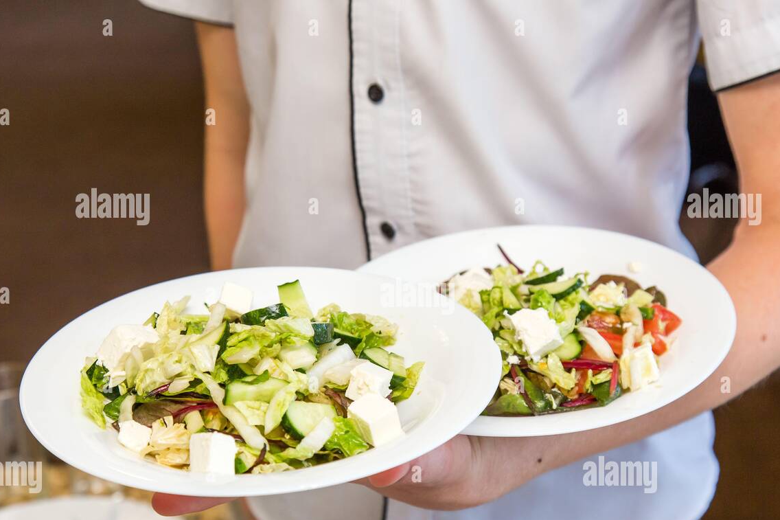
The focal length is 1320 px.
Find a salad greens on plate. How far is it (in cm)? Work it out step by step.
Location: (248, 385)
Edge pixels: (83, 388), (417, 380)
Apparent size = sqrt((417 - 83)**2 + (388 - 380)**2) = 334 px
Actual size ~ 18.5 cm
Depth = focal length * actual size / apparent size = 1320 * 18.5 / 334 = 73.1 cm
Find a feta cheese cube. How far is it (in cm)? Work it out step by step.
Location: (123, 347)
Edge pixels: (107, 369), (141, 326)
Apparent size = sqrt((141 - 107)**2 + (369 - 326)**2) = 55 px
Actual size ~ 3.1 cm
Depth = focal length * actual size / apparent size = 1320 * 3.1 / 55 = 74.4 cm
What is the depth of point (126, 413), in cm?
71.8
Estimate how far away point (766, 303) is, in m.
0.843
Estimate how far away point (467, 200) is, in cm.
92.5
